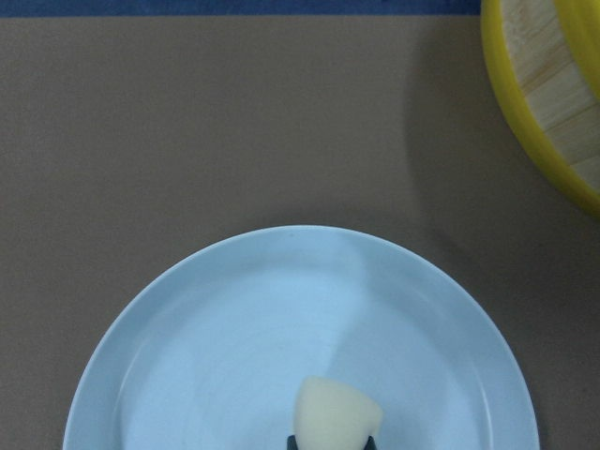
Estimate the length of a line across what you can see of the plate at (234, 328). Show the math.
True span ≈ 15.5 cm
Opposite edges: (102, 337), (502, 337)
Apparent span = 502 - 102 = 400 px
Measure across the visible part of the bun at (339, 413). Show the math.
True span ≈ 3.6 cm
Opposite edges: (294, 413), (382, 413)
Apparent span = 382 - 294 = 88 px
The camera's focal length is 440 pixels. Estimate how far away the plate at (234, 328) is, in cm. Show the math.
Distance = focal length × true span / apparent span = 440 × 15.5 / 400 = 17.1 cm
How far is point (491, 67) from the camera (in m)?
0.202
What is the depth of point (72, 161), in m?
0.198
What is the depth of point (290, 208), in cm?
19.8
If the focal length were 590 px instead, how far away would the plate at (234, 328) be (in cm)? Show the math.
Distance = focal length × true span / apparent span = 590 × 15.5 / 400 = 22.9 cm
